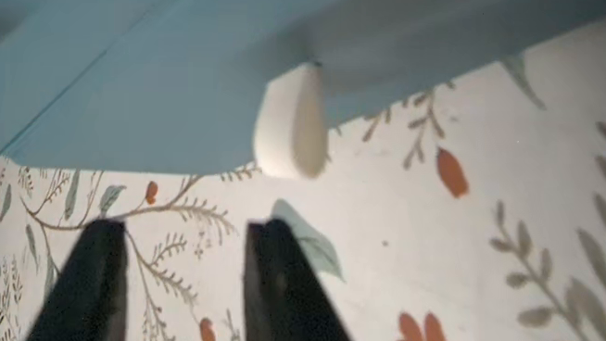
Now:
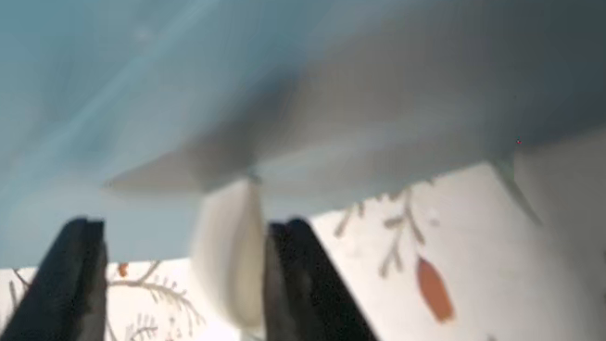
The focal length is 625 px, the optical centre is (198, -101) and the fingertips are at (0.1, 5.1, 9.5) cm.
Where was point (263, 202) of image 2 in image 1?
[322, 85]
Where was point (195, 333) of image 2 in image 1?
[225, 241]
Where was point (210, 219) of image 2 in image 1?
[275, 98]
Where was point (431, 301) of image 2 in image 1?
[448, 182]
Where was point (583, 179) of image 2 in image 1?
[582, 66]
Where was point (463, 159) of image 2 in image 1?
[483, 59]
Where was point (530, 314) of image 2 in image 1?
[533, 178]
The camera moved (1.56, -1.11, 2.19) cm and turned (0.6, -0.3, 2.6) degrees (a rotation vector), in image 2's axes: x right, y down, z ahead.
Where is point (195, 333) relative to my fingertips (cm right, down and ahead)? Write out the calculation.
Match in image 1: (225, 241)
Lens distortion: small
Without the rotation = (225, 241) rotated by (-0.6, 0.3, -2.6) degrees = (244, 248)
Parallax in y = 248 − 333 = -85 px
Pixels from centre = 248 − (-101) = 349 px
Depth = (focal length × move down − pixels from centre × move ahead) / parallax = (625 × (-1.11) − 349 × 2.19) / (-85) = (-693.75 − 764.31) / (-85) = -1458.06 / (-85) = 17.2 cm
Right of the camera ≈ 0.0 cm
Down from the camera ≈ 11.2 cm
Offset = (right, down, depth) − fingertips = (0.0, 11.2, 17.2) − (0.1, 5.1, 9.5) = (-0.1, 6.1, 7.7) cm
Would the fingertips close on that exact spot? no
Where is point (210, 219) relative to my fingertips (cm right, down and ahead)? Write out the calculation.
Match in image 1: (275, 98)
Lens distortion: small
Without the rotation = (275, 98) rotated by (-0.6, 0.3, -2.6) degrees = (288, 102)
Parallax in y = 102 − 219 = -117 px
Pixels from centre = 102 − (-101) = 203 px
Depth = (focal length × move down − pixels from centre × move ahead) / parallax = (625 × (-1.11) − 203 × 2.19) / (-117) = (-693.75 − 444.57) / (-117) = -1138.32 / (-117) = 9.7 cm
Right of the camera ≈ 0.2 cm
Down from the camera ≈ 4.7 cm
Offset = (right, down, depth) − fingertips = (0.2, 4.7, 9.7) − (0.1, 5.1, 9.5) = (0.1, -0.4, 0.2) cm
Would the fingertips close on that exact spot? yes
